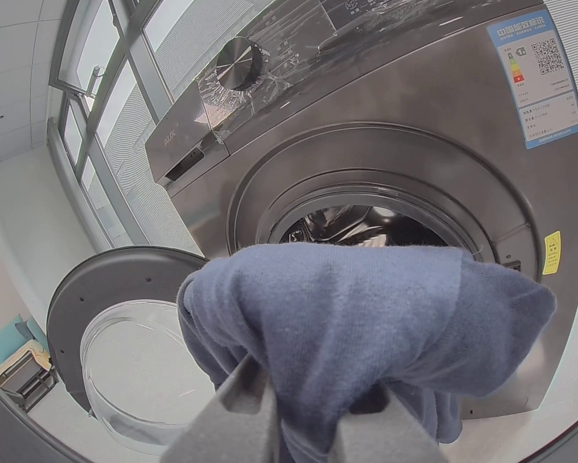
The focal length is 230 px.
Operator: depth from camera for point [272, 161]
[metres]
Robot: That's 0.27 metres.
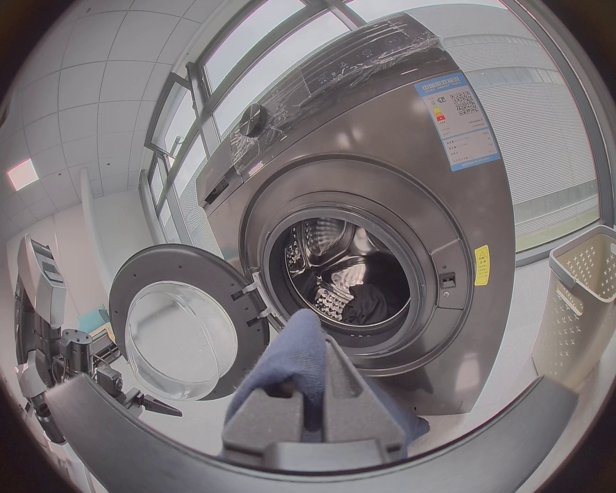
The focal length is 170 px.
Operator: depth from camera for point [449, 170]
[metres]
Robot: That's 0.14 metres.
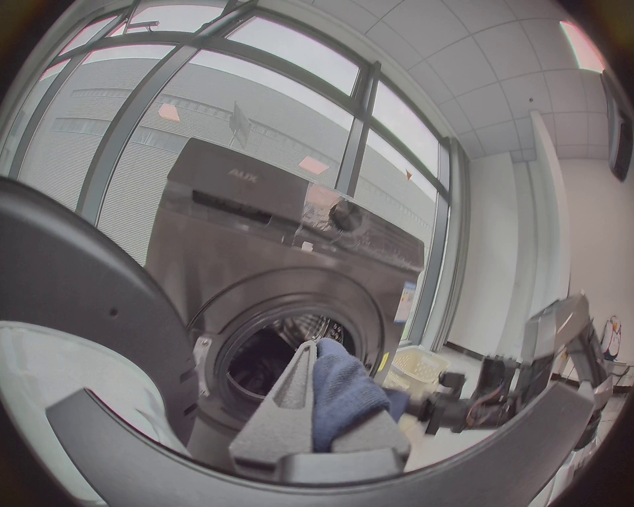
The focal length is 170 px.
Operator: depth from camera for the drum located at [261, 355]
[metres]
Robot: That's 0.46 metres.
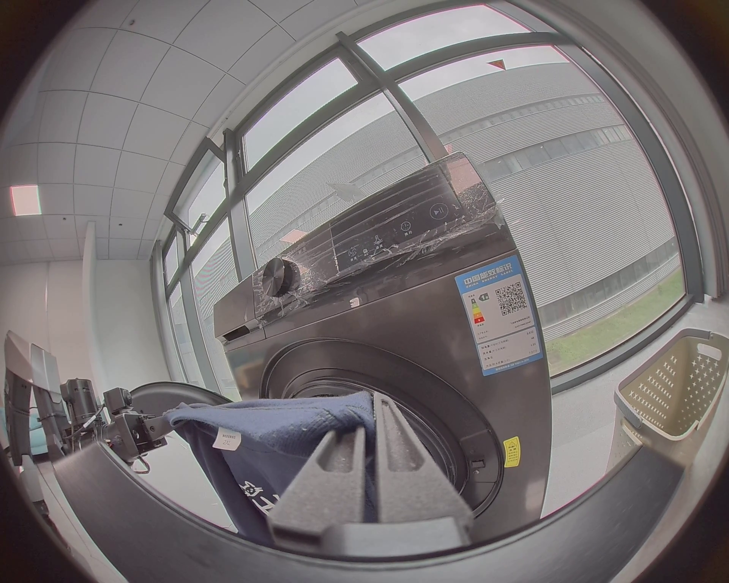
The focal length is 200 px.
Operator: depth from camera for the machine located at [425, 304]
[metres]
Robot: That's 0.20 metres.
